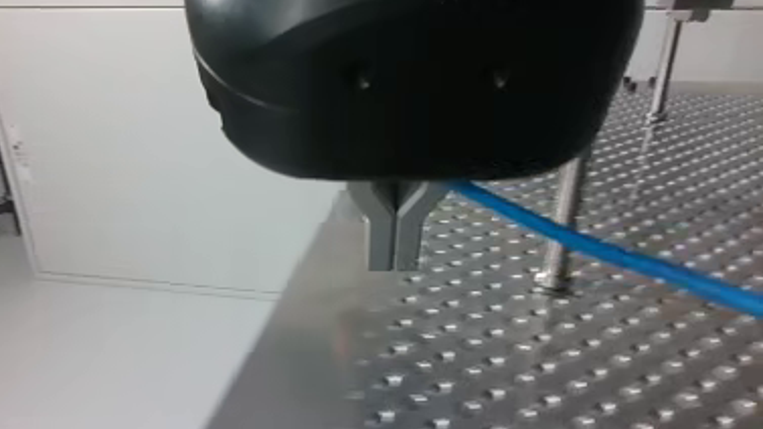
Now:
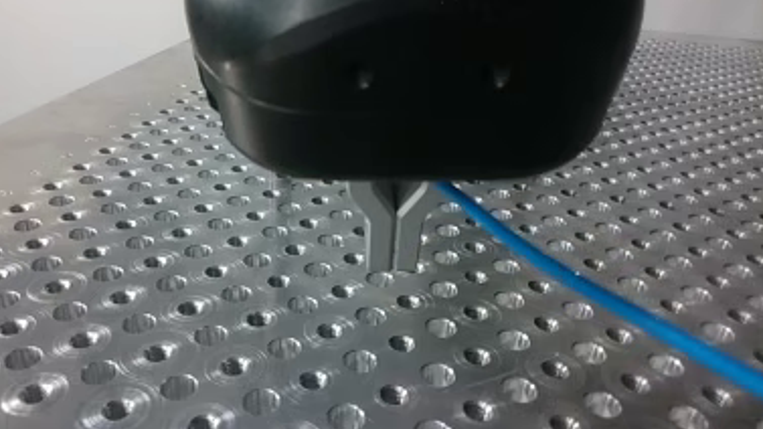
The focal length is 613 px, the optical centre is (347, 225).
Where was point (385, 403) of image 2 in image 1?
out of view
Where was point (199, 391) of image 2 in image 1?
out of view
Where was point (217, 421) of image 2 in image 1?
out of view
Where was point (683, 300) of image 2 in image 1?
out of view
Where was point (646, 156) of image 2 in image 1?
out of view
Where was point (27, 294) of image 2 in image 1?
out of view
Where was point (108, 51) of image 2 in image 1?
[195, 118]
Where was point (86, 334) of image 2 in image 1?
out of view
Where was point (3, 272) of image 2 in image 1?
out of view
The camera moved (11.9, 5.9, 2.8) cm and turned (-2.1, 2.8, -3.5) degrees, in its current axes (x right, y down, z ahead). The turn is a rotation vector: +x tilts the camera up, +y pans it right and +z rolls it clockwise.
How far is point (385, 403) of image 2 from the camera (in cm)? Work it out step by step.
Match in image 1: out of view, so can't triangulate
Depth ≈ 14.6 cm
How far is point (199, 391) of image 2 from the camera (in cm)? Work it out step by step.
Match in image 1: out of view, so can't triangulate
Depth ≈ 14.5 cm
